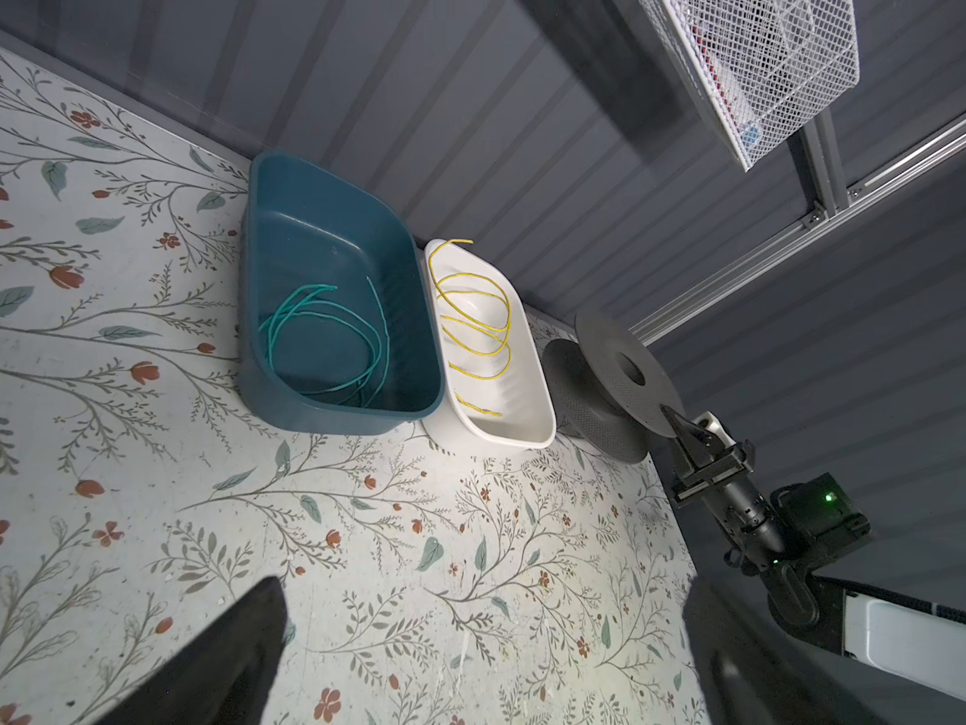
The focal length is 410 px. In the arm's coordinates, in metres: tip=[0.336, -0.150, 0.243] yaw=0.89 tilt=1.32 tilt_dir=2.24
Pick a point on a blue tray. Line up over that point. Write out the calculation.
Blue tray: pixel (322, 233)
Going straight down, the gripper lands at: (198, 710)
Gap right in the picture ≈ -0.050 m, ignoring height (the point only appears right of the landing spot because of the viewpoint)
Gap up in the picture ≈ 0.370 m
Picture right, in the arm's axes = (cos(yaw), sin(yaw)) = (cos(0.89), sin(0.89)) = (0.629, 0.777)
Picture up, in the arm's axes = (-sin(yaw), cos(yaw)) = (-0.777, 0.629)
Move = gap right × picture right + gap up × picture up = -0.050 × (0.629, 0.777) + 0.370 × (-0.777, 0.629) = (-0.319, 0.194) m
Target = tip + move = (0.336, -0.150) + (-0.319, 0.194) = (0.017, 0.044) m
Distance to move = √((-0.319)² + 0.194²) = 0.373 m
Already lined up (within 0.02 m)? 0.373 ≥ 0.02, so no
